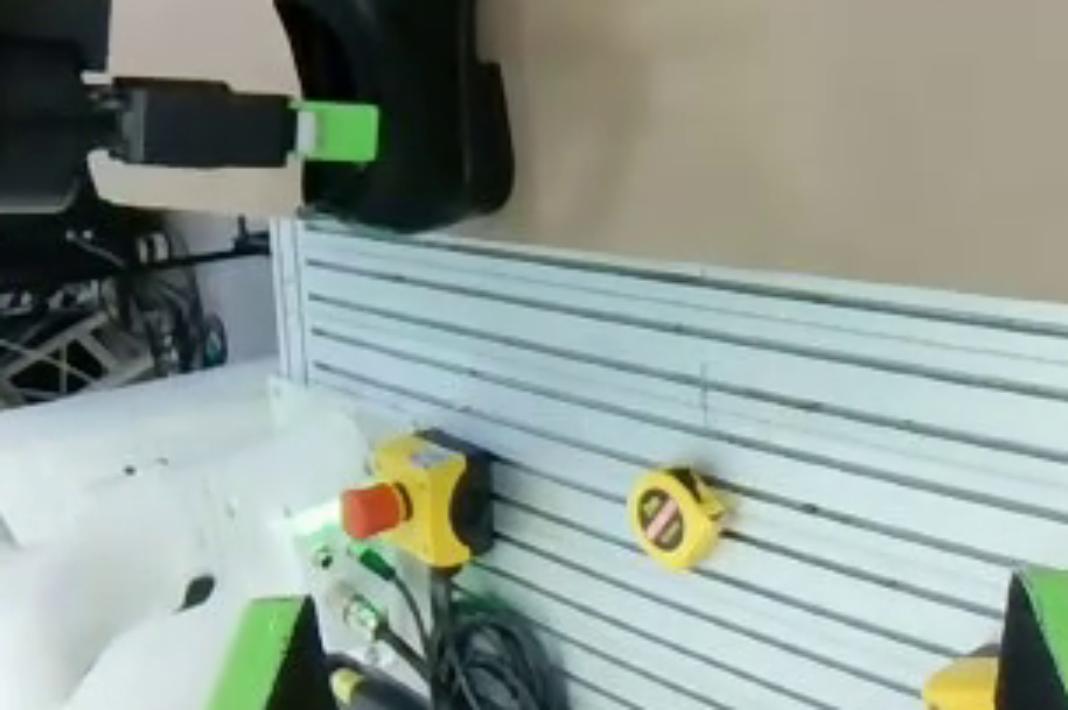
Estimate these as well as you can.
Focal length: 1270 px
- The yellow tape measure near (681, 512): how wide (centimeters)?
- 6.1 cm
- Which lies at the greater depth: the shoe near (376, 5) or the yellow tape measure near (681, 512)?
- the yellow tape measure
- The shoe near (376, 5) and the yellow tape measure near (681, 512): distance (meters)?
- 0.353 m
